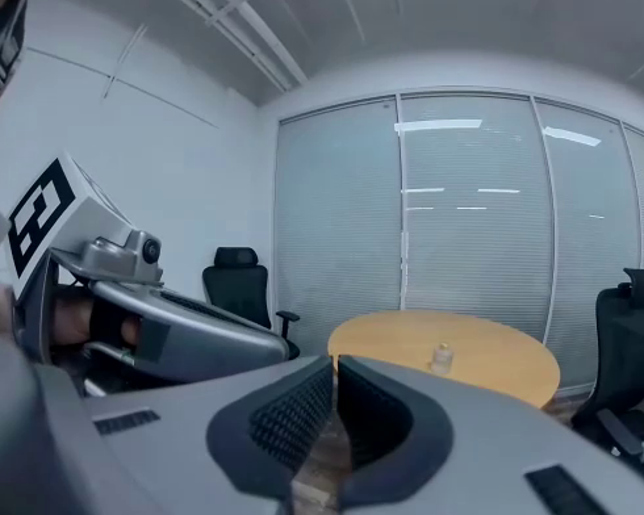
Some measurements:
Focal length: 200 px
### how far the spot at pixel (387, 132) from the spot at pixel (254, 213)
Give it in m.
1.32 meters

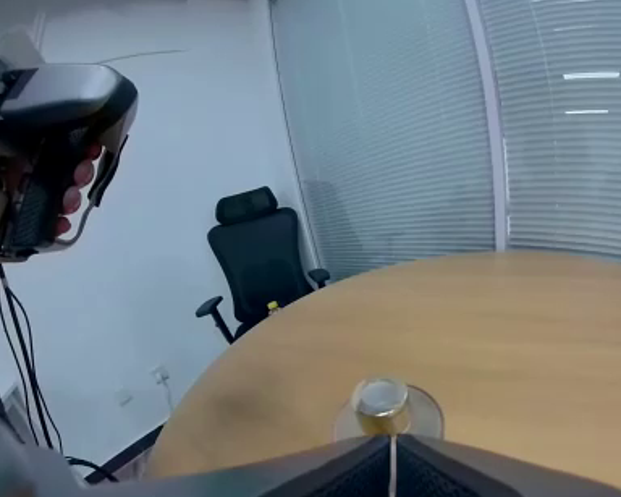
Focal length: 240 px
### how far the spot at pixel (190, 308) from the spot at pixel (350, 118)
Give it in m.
1.30 meters

